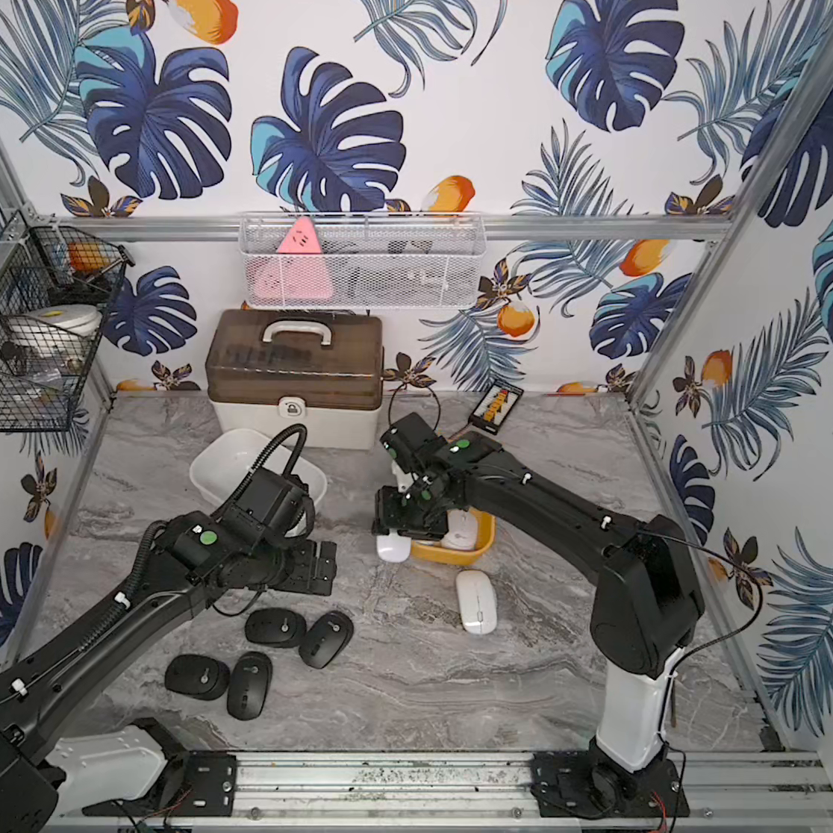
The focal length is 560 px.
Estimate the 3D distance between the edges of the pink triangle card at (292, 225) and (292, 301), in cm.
11.9
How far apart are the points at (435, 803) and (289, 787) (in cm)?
20.1
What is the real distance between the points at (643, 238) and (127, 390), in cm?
108.0
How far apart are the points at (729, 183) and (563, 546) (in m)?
0.759
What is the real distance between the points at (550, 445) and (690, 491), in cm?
27.6
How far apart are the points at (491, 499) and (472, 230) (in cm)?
54.1
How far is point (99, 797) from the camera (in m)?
0.567
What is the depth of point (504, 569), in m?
0.970
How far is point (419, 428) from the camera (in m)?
0.729
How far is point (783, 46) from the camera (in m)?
0.764
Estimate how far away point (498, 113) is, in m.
0.829
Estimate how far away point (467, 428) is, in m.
1.173
